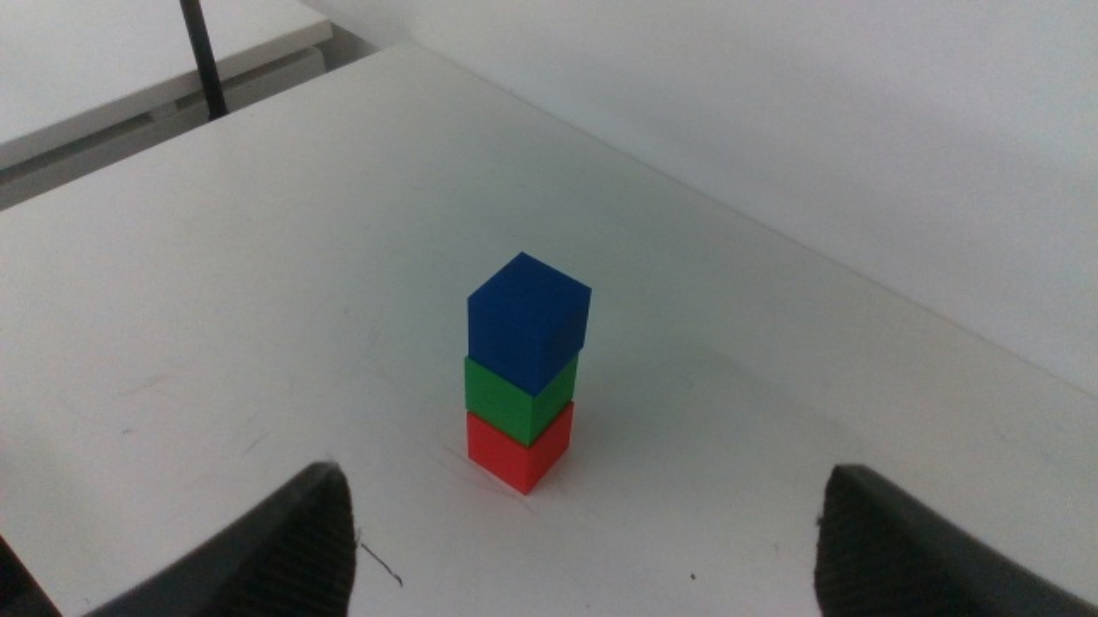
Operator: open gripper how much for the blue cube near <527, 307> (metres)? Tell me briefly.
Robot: Probably around 0.069 meters.
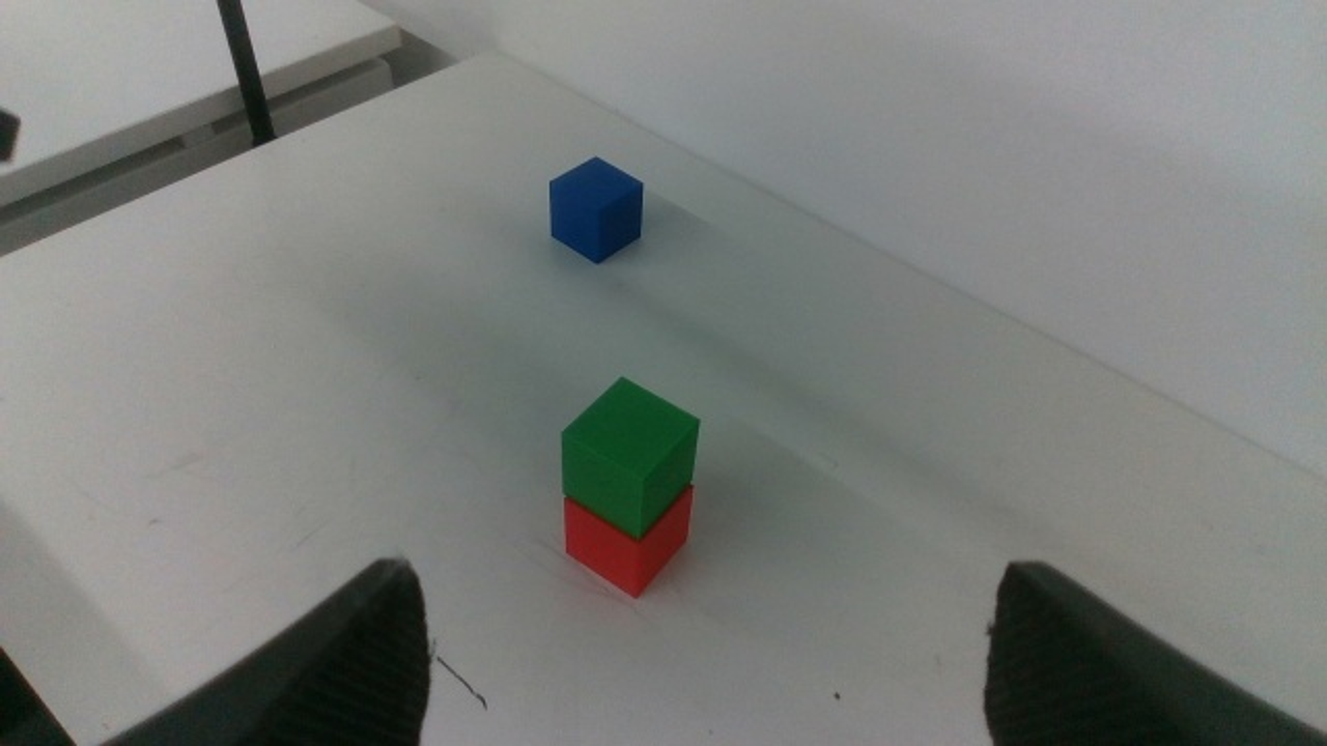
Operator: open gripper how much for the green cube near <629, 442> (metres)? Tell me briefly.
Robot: Probably around 0.067 meters.
